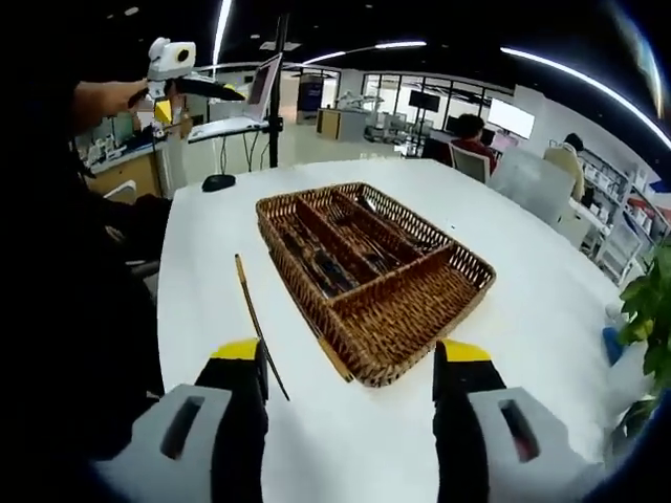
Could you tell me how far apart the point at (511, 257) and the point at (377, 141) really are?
roughly 581.8 cm
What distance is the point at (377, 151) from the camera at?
roughly 464.4 cm
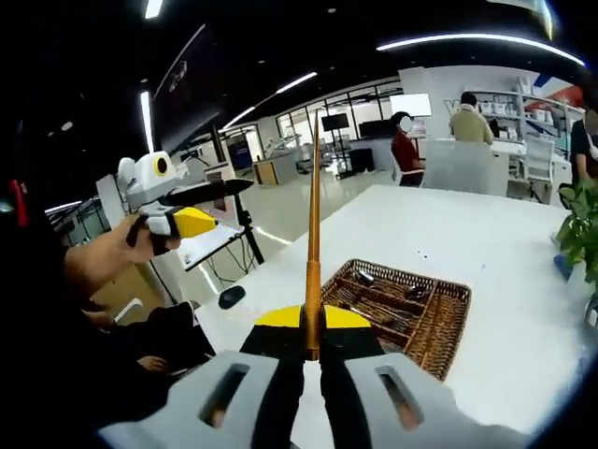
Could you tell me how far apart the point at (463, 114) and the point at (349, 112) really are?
roughly 504.5 cm
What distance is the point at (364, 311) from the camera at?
roughly 42.2 cm
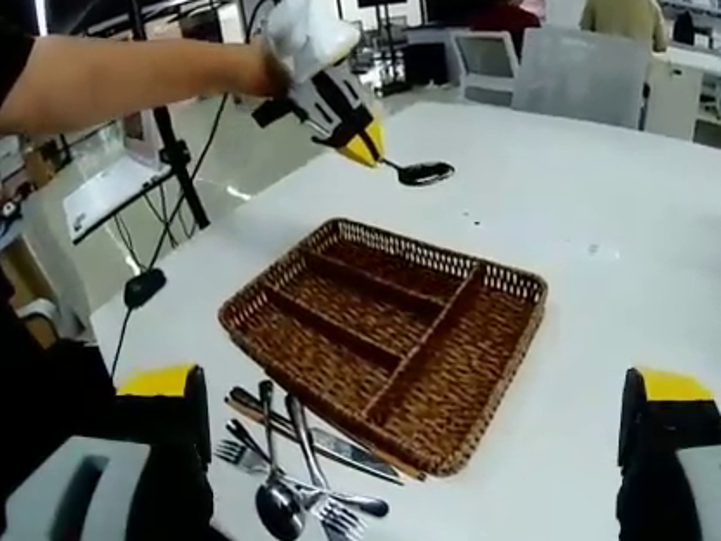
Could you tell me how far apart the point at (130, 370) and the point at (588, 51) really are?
roughly 139.4 cm
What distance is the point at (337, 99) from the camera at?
roughly 35.4 cm
